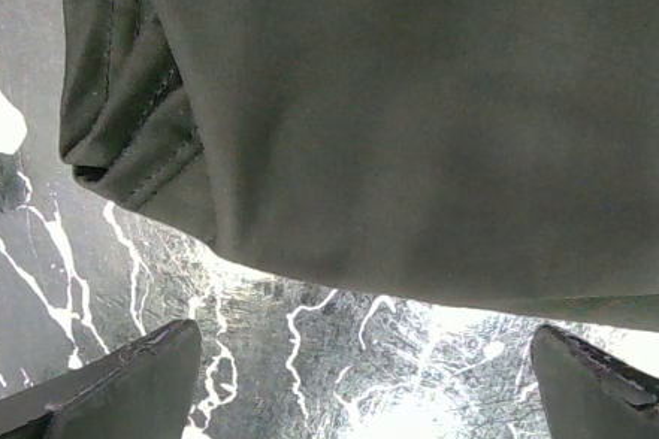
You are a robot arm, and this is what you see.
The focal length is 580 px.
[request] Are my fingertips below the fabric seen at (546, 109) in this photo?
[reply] Yep.
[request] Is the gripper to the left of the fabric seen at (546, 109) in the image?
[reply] yep
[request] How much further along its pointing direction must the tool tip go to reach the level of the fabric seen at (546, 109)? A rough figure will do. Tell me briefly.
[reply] Something like 5 cm.
